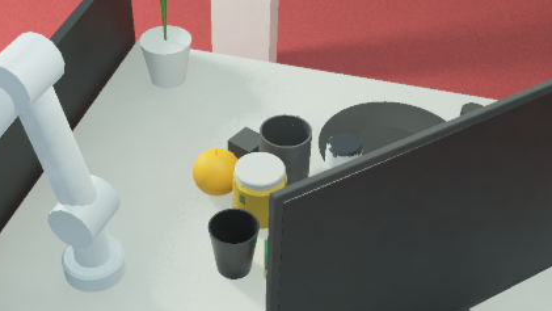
Question: Along the viewing direction, how far away is the cup at (234,232) (m)?
Answer: The cup at (234,232) sits about 1.17 m away.

Question: need distance the jar at (257,184) to the mug at (289,135)
Report lengths in m.
Answer: Estimated: 0.16 m.

Question: Where along the depth axis is the mug at (289,135), counting from the camera (m)?
Answer: I'd say 1.31 m.

Question: What is the true 3D distance from the cup at (234,232) to point (296,158) (m)?
Answer: Best guess: 0.16 m.

Question: depth check: point (450,109) vs the jar at (257,184), which is farther
Answer: Farther: point (450,109)

